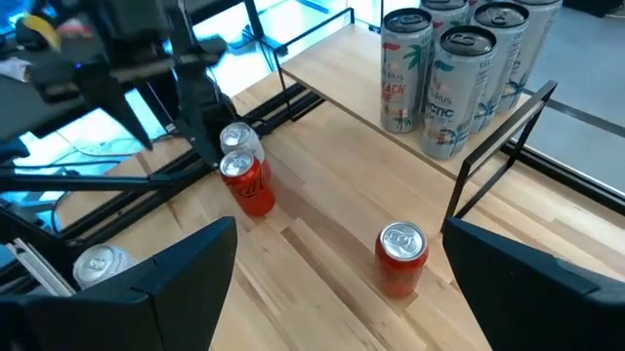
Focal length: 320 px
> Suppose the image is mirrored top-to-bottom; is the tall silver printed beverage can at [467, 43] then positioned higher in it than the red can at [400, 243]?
no
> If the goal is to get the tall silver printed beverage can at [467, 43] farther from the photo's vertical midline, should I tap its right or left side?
left
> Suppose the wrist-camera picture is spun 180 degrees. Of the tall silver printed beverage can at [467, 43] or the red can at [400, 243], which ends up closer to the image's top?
the red can
